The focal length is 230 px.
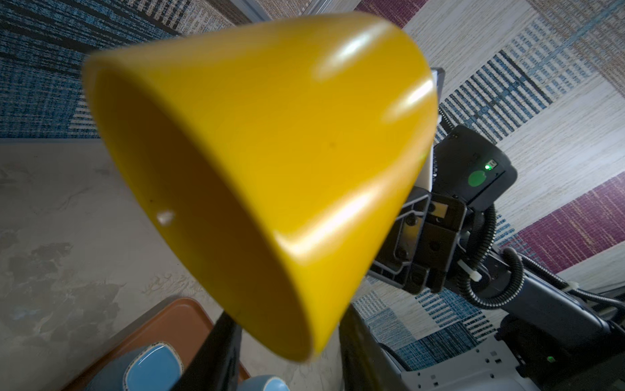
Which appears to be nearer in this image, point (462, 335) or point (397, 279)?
point (397, 279)

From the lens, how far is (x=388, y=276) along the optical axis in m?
0.157

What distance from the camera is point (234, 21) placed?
0.490 meters

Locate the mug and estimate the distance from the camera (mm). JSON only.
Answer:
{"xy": [267, 158], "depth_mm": 40}

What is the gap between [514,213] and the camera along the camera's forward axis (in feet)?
2.014

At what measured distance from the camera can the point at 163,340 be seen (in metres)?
0.324

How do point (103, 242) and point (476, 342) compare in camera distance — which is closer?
point (103, 242)

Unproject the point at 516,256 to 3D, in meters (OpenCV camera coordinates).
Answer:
(0.222, 0.062, 0.267)

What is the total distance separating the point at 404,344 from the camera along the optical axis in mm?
775

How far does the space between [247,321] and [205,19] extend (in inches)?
21.99

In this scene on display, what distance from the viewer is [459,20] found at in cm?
55.6

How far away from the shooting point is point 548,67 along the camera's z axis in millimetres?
535

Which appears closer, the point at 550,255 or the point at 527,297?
the point at 527,297

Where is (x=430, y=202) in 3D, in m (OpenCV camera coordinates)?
(0.083, 0.004, 0.168)

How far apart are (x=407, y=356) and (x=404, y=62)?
0.929 m

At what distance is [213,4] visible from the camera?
423 millimetres

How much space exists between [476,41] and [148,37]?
71.8 centimetres

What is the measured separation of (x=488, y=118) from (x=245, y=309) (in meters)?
0.713
